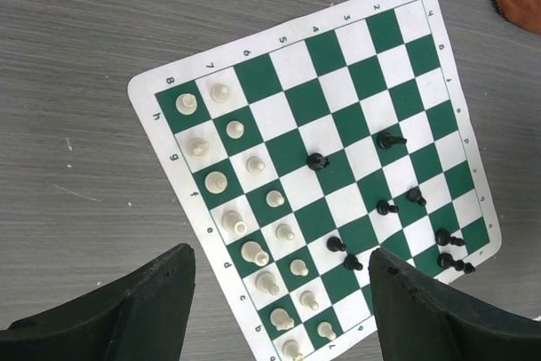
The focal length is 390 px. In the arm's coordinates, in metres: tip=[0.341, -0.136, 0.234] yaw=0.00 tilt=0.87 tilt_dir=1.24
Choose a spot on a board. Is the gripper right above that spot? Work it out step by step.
Board: at (343, 76)
Going straight down, the gripper lands at: (200, 212)
Gap right in the picture ~ 0.141 m
Gap up in the picture ~ 0.133 m
Picture right, in the arm's axes = (cos(yaw), sin(yaw)) = (cos(0.00), sin(0.00)) = (1.000, 0.000)
Picture up, in the arm's axes = (-sin(yaw), cos(yaw)) = (0.000, 1.000)
Move = gap right * picture right + gap up * picture up = 0.141 * (1.000, 0.000) + 0.133 * (0.000, 1.000) = (0.141, 0.133) m
Target = tip + move = (0.341, -0.136) + (0.141, 0.133) = (0.482, -0.003) m
Length of the move = sqrt(0.141**2 + 0.133**2) = 0.194 m
Lined up (within 0.02 m)? 0.194 >= 0.02, so no
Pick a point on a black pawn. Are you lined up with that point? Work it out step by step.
Black pawn: at (387, 140)
Going straight down, the gripper lands at: (200, 212)
Gap right in the picture ~ 0.187 m
Gap up in the picture ~ 0.070 m
Picture right, in the arm's axes = (cos(yaw), sin(yaw)) = (cos(0.00), sin(0.00)) = (1.000, 0.000)
Picture up, in the arm's axes = (-sin(yaw), cos(yaw)) = (0.000, 1.000)
Move = gap right * picture right + gap up * picture up = 0.187 * (1.000, 0.000) + 0.070 * (0.000, 1.000) = (0.187, 0.070) m
Target = tip + move = (0.341, -0.136) + (0.187, 0.070) = (0.528, -0.066) m
Length of the move = sqrt(0.187**2 + 0.070**2) = 0.200 m
Lined up (within 0.02 m)? 0.200 >= 0.02, so no
